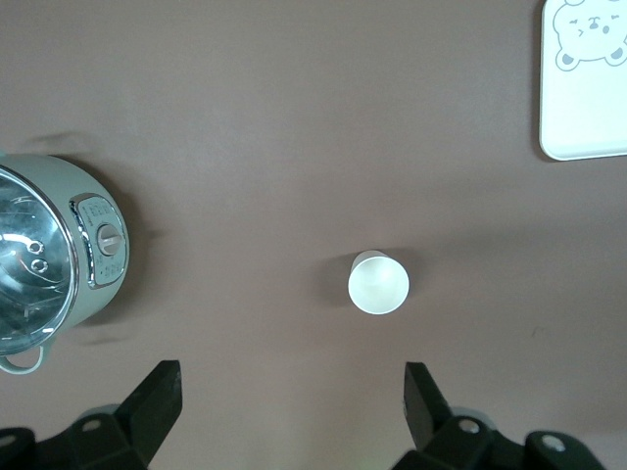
Input: I want to know the distance between the gripper fingertips and the white cup at (377, 279). Roughly is fine.
Output: 0.33 m
